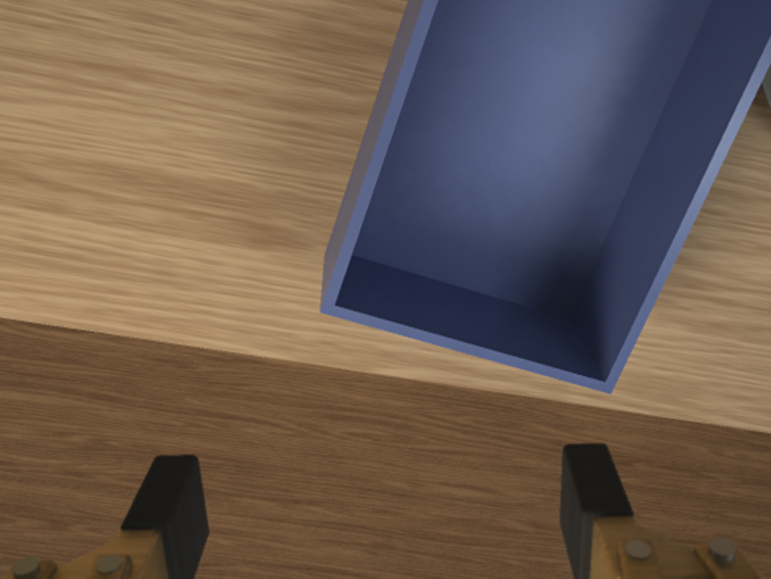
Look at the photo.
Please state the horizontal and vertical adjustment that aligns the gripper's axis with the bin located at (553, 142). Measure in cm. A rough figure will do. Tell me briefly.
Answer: 9 cm to the right and 1 cm up.
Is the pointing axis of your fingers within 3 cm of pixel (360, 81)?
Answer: no
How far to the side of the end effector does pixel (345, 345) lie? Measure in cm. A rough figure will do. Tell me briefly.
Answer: Roughly 3 cm to the left for pixel (345, 345).
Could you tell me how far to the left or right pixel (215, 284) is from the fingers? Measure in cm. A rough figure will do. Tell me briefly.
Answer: Looks like 11 cm to the left.
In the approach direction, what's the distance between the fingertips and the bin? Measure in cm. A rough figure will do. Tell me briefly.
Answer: Roughly 31 cm.
